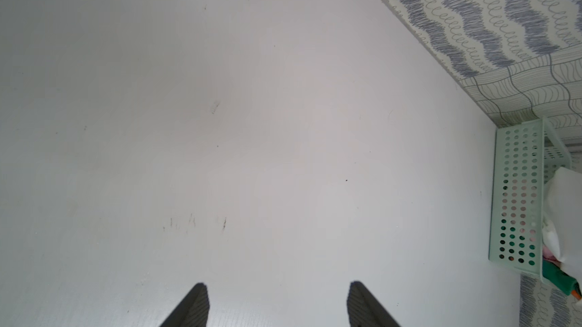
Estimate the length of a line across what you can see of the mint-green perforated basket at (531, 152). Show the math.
Actual span ≈ 31.6 cm
Edges: (525, 273), (535, 120)
Span in the image = sqrt((535 - 525)^2 + (273 - 120)^2) = 153 px
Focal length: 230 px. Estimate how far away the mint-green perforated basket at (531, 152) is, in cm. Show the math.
Distance from the camera = focal length * actual span / span in the image = 230 * 31.6 / 153 = 47.5 cm
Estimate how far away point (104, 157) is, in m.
0.18
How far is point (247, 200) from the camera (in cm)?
23.7
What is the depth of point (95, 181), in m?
0.18
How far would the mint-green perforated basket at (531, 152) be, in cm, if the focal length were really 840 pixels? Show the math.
Distance from the camera = focal length * actual span / span in the image = 840 * 31.6 / 153 = 173.5 cm
